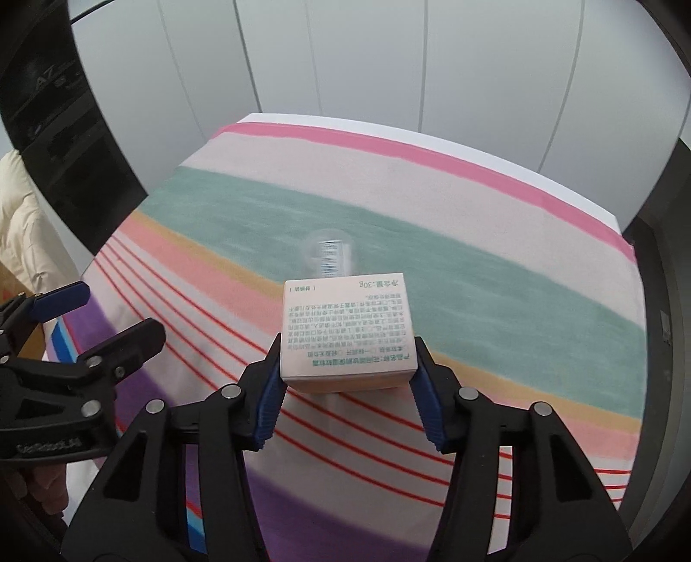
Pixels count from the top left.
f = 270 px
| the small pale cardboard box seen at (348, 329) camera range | 9.8 cm. |
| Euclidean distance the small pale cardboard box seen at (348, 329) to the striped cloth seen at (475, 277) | 11.3 cm. |
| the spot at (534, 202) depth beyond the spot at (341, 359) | 11.2 cm. |
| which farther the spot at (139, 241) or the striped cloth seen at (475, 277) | The spot at (139, 241). |
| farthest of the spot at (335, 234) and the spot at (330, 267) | The spot at (335, 234). |
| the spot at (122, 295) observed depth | 17.9 cm. |
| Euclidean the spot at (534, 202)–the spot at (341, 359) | 23.7 cm. |
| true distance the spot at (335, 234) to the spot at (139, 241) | 20.7 cm. |
